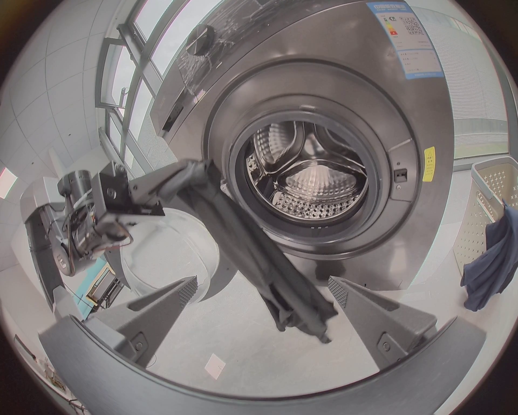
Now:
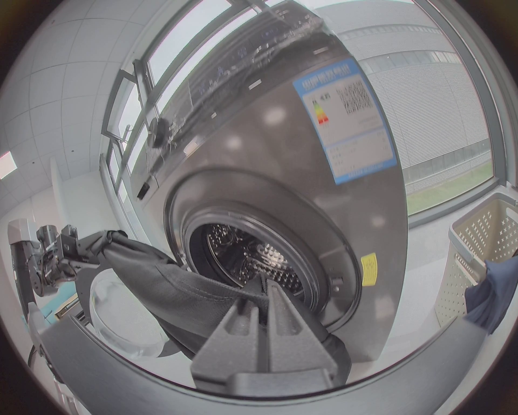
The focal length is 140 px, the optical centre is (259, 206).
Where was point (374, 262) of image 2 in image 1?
[433, 156]
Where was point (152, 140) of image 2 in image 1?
[195, 45]
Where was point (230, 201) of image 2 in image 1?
[301, 94]
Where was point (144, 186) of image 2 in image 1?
[175, 110]
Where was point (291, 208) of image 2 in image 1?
[369, 98]
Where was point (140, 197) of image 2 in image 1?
[167, 128]
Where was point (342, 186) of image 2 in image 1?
[411, 82]
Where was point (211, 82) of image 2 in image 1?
out of view
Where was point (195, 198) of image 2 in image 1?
[252, 100]
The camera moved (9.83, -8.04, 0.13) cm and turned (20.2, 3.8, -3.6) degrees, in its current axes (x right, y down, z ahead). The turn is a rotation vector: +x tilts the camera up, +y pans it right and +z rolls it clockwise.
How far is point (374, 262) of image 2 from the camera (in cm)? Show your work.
In image 1: (433, 156)
Lens distortion: too large to triangulate
Depth by eye ≈ 13.6 cm
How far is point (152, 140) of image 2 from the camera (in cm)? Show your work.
In image 1: (195, 45)
Lens distortion: too large to triangulate
Depth by eye ≈ 20.1 cm
